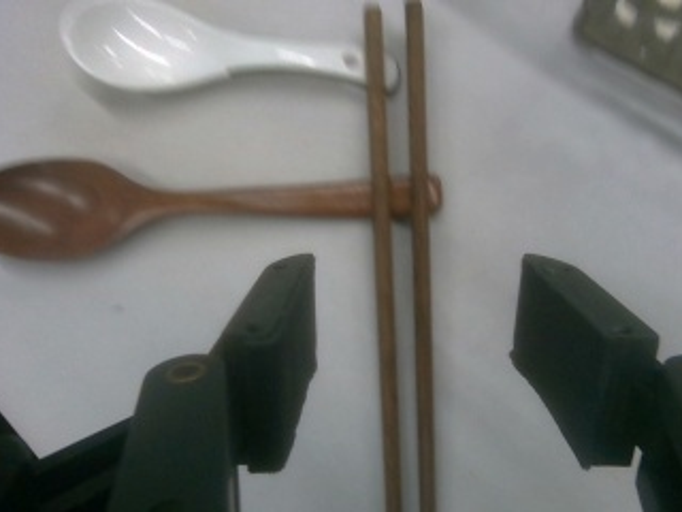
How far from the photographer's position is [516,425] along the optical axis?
0.156 meters

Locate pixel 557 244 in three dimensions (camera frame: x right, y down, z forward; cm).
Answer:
(8.2, -0.4, 16.9)

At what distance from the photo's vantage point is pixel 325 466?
16.2cm

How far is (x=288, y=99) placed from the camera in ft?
0.652

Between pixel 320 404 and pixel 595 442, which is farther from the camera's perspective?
pixel 320 404

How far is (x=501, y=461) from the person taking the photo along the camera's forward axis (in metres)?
0.154

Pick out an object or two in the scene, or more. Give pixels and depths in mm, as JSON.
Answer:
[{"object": "white spoon", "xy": [201, 54], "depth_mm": 196}, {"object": "brown chopsticks", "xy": [384, 265], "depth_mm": 172}, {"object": "wooden spoon", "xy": [137, 210], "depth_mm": 182}]

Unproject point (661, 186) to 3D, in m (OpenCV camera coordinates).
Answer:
(0.123, -0.027, 0.169)

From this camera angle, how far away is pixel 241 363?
0.071 m

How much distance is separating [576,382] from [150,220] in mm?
170

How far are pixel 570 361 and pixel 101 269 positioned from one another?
177mm

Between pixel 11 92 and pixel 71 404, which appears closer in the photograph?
pixel 71 404

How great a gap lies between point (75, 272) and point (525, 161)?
0.184 m

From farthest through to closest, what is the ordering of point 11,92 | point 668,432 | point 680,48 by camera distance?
1. point 11,92
2. point 680,48
3. point 668,432

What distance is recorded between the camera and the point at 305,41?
0.671ft

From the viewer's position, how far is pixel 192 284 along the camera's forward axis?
0.184 m

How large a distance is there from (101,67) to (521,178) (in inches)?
6.85

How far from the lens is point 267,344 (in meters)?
0.071
